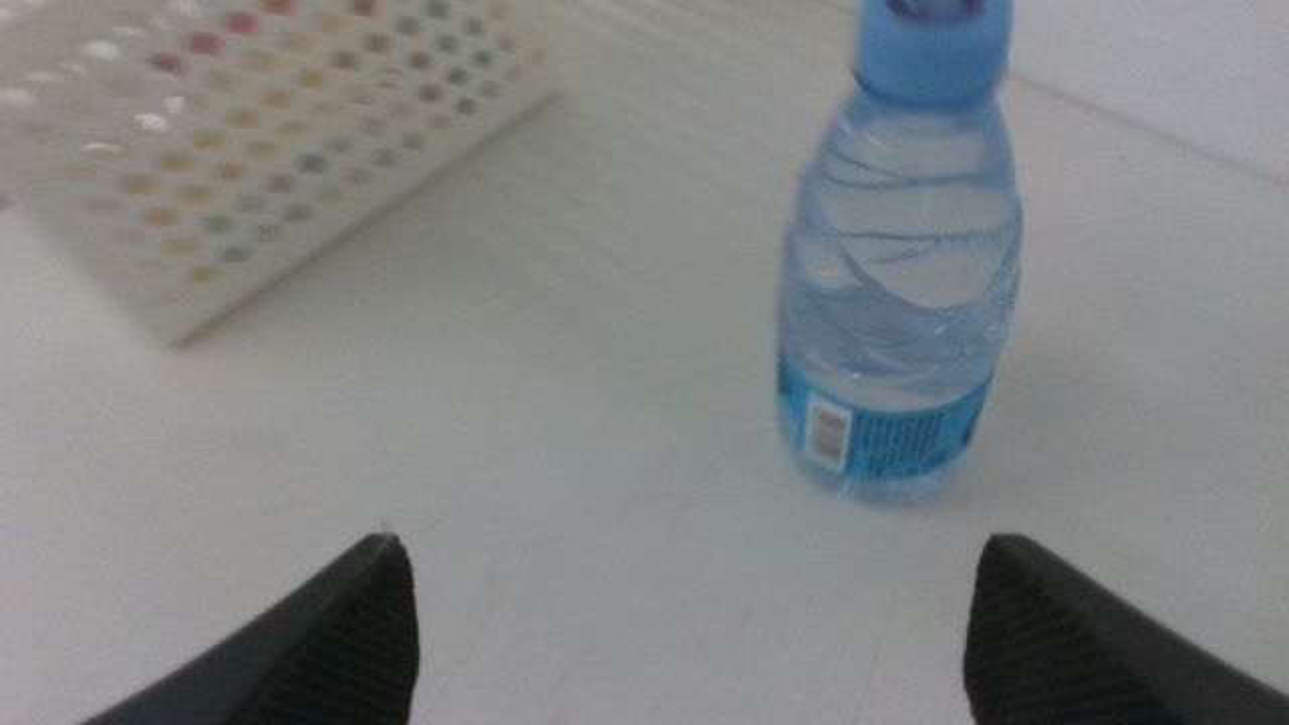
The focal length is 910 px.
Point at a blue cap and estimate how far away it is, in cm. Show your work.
Location: (933, 41)
Edge pixels: (856, 53), (1006, 53)
Apparent span = 1006 - 856 = 150 px
Actual span ≈ 3.0 cm
Depth = focal length * actual span / apparent span = 910 * 3.0 / 150 = 18.2 cm
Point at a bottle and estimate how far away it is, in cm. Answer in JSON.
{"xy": [871, 248], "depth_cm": 22.6}
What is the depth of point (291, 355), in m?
0.367
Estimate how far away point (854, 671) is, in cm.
27.0
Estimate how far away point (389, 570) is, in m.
0.107
